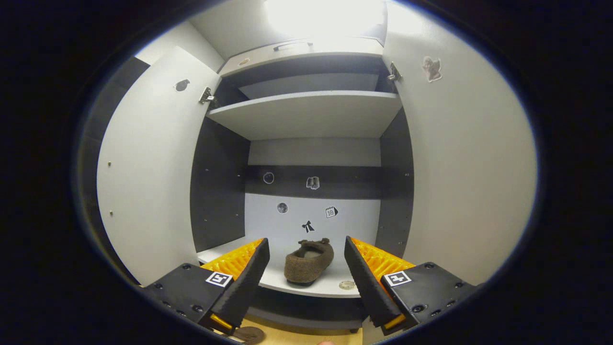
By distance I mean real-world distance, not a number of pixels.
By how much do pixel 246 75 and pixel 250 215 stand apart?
0.566 m

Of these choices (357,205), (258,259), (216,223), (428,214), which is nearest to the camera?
(258,259)

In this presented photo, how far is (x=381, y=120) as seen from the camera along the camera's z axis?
356mm

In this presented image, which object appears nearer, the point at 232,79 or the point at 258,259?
the point at 258,259

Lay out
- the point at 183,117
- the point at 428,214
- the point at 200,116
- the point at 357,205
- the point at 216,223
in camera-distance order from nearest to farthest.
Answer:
the point at 428,214, the point at 183,117, the point at 200,116, the point at 216,223, the point at 357,205

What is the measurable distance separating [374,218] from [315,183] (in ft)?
0.805

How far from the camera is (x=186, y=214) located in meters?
0.276

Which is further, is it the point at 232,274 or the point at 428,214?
the point at 428,214

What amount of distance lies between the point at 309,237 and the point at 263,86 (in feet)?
2.019

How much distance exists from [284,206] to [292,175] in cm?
12.9

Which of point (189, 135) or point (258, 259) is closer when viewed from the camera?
point (258, 259)

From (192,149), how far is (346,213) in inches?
19.92

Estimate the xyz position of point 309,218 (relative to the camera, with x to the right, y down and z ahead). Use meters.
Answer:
(0.006, 0.166, 0.503)

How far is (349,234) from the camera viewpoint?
46.9cm

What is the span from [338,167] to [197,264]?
56.5cm

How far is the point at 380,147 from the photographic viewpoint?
1.594 ft

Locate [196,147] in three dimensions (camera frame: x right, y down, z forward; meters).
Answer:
(-0.286, -0.083, 0.310)

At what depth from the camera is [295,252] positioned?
0.312 metres

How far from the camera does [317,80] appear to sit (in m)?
0.397

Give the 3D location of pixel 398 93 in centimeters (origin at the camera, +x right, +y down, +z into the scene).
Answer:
(18.5, -19.0, 22.6)

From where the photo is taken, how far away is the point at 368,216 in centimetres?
46.7

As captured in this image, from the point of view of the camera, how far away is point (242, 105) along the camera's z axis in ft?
1.027

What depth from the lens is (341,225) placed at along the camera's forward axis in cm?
47.9
